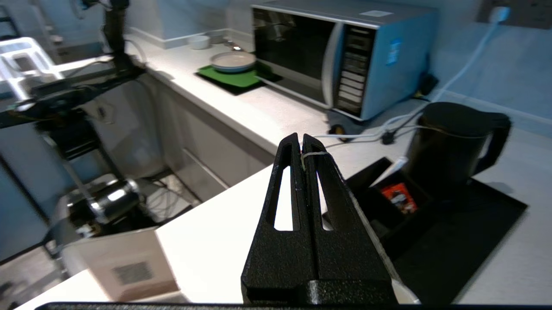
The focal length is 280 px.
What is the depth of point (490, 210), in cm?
56.1
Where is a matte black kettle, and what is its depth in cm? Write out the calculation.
Pixel: (447, 143)
Edges: (439, 197), (470, 107)
Size in the image = √((470 - 439)² + (197 - 107)²) = 95 px
Real size ≈ 17.6 cm
Distance from the camera = focal length × real size / size in the image = 280 × 17.6 / 95 = 51.9 cm
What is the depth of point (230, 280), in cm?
45.6
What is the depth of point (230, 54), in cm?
123.2
